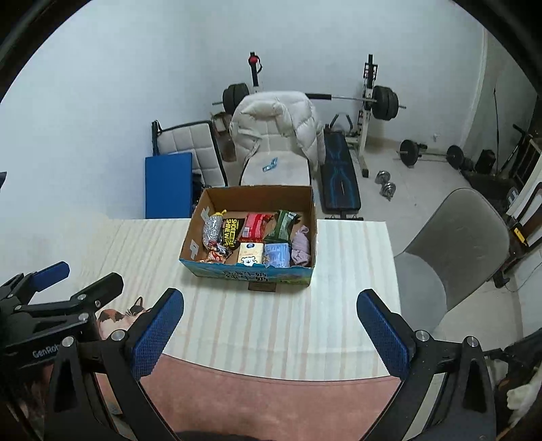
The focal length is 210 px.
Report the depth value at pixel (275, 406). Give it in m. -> 0.355 metres
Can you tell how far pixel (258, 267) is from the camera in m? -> 0.452 metres
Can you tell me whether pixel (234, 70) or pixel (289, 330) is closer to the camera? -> pixel (289, 330)
